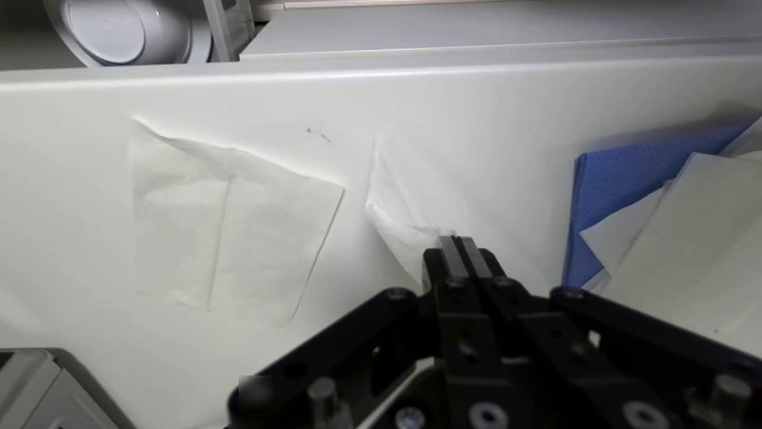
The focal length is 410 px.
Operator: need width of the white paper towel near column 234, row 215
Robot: 0.154 m
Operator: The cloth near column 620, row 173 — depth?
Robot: 0.300 m
